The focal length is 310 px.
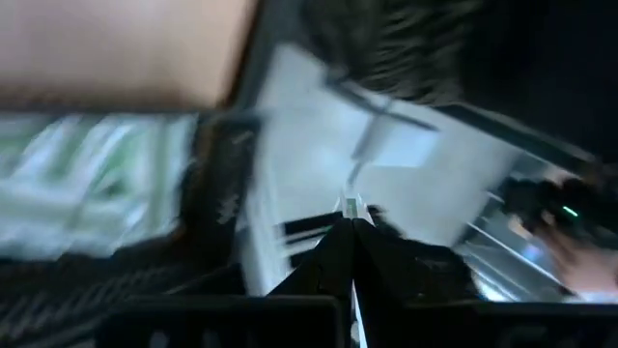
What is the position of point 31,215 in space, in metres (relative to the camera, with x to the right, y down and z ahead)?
(-0.130, 0.018, 0.144)

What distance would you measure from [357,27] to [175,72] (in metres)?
0.38

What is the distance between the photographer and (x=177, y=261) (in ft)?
0.70

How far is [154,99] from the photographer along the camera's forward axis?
189mm

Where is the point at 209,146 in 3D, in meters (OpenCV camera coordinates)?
(-0.059, -0.017, 0.179)

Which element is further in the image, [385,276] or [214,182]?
[214,182]

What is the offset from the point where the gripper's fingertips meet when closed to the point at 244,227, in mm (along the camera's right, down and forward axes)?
(-55, 15, 100)

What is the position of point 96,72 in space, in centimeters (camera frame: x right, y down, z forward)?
(-11.2, -5.4, 16.1)

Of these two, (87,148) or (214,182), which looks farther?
(214,182)

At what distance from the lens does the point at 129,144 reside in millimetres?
157

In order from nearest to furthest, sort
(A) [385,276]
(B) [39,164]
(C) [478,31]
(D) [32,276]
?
(A) [385,276] → (B) [39,164] → (D) [32,276] → (C) [478,31]

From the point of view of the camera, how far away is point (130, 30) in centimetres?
16.2

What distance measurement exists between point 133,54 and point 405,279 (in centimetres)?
17.9

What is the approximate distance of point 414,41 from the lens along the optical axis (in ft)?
1.71

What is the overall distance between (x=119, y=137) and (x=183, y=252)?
0.310ft

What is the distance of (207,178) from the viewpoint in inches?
7.47

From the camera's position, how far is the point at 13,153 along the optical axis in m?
0.13

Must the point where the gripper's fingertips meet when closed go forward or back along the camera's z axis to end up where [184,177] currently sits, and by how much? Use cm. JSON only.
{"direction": "forward", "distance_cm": 7.6}

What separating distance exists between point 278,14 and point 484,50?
44.6cm

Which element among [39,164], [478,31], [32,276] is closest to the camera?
[39,164]

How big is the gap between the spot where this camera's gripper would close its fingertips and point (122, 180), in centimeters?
12.4

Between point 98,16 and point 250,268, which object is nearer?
point 98,16

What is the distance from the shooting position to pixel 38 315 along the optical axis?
0.530 feet

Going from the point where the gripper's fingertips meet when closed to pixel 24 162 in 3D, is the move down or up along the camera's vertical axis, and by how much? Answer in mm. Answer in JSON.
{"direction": "up", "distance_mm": 25}

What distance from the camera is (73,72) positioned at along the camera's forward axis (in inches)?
6.09

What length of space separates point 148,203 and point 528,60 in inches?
20.73

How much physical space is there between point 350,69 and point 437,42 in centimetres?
15.3
